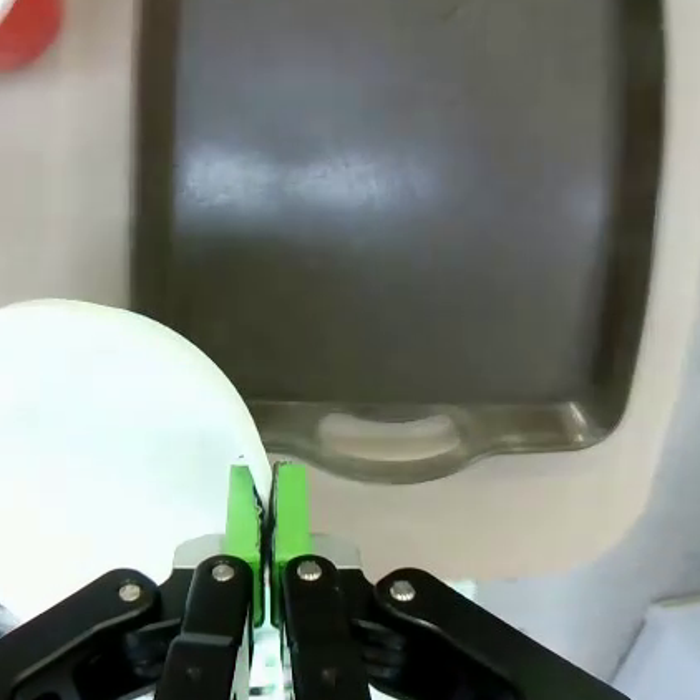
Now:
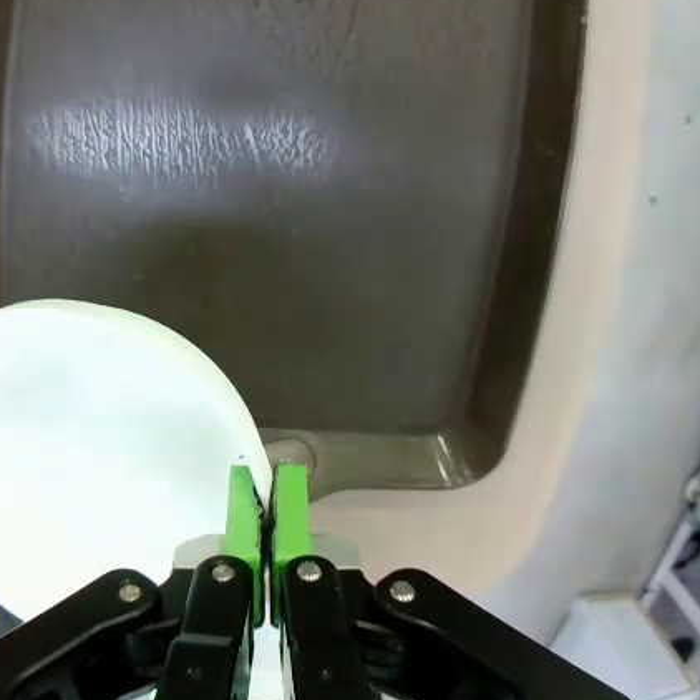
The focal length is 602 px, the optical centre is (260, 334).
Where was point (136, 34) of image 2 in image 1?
[293, 49]
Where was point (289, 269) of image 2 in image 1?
[438, 255]
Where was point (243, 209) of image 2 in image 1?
[396, 203]
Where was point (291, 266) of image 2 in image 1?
[439, 252]
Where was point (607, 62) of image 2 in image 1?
[679, 62]
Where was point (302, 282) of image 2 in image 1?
[449, 267]
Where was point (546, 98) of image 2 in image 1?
[636, 96]
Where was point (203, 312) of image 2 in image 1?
[363, 298]
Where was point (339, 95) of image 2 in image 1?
[470, 100]
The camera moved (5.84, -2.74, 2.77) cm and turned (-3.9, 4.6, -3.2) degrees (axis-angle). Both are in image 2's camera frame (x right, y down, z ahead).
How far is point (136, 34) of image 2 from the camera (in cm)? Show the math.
In image 1: (293, 49)
Lens distortion: too large to triangulate
Depth by eye ≈ 24.4 cm
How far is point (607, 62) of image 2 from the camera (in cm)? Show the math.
In image 1: (679, 62)
Lens distortion: too large to triangulate
Depth by eye ≈ 25.9 cm
